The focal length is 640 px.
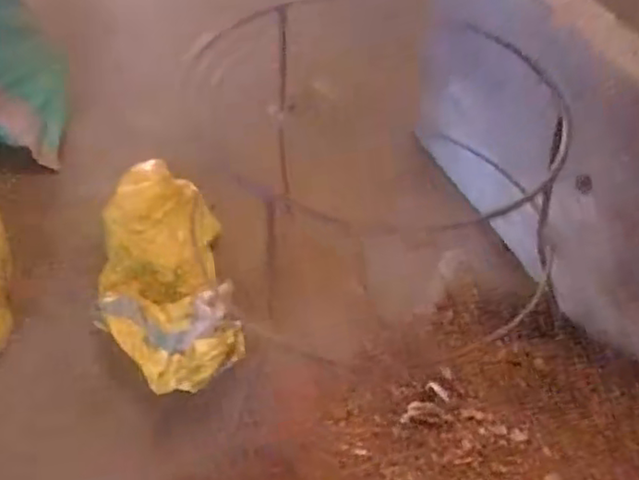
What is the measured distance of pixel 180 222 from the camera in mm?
1306

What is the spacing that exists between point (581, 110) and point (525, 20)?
7.95 inches

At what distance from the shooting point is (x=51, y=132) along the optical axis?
1.532 m

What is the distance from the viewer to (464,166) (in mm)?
1450

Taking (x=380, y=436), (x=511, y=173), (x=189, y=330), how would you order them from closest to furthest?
1. (x=189, y=330)
2. (x=380, y=436)
3. (x=511, y=173)

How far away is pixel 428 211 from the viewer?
1.508 m

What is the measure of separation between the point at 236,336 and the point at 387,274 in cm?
51.0

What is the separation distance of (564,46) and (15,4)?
3.948 feet

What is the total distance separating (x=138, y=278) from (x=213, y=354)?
0.314 meters

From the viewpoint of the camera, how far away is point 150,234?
1.288m

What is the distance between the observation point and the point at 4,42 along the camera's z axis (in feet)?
4.799

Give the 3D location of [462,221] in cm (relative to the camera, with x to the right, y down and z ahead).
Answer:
(32.7, -4.3, 146.1)

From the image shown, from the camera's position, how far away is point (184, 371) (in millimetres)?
1111

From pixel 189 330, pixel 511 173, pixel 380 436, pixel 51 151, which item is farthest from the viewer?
pixel 51 151

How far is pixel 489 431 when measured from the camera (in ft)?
3.765

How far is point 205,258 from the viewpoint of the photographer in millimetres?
1329

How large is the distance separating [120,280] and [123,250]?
2.60 inches

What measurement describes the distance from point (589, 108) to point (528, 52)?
0.165m

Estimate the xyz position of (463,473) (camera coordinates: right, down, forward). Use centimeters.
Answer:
(25.3, 41.1, 112.5)

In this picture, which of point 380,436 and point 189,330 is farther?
point 380,436

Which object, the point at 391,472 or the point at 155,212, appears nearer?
the point at 391,472

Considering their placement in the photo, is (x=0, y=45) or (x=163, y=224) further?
(x=0, y=45)

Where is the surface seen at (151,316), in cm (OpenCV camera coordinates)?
(-30.5, 13.8, 115.9)
